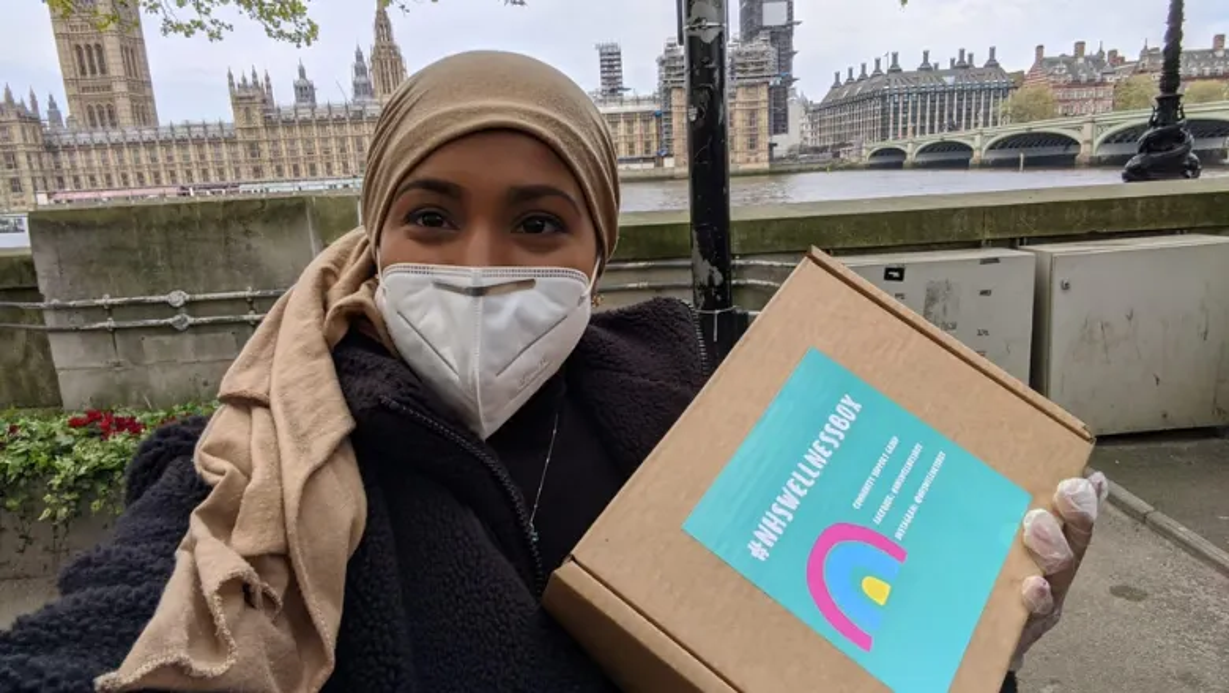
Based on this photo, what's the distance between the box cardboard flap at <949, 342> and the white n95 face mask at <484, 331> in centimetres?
30.3
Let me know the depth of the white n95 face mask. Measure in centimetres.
56.6
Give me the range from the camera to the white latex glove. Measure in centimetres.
53.5
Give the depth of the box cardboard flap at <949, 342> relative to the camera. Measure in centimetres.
57.6
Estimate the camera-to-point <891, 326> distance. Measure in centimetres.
57.1
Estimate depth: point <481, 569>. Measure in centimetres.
51.3
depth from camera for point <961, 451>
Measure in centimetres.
54.8
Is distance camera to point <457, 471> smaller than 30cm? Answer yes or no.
no
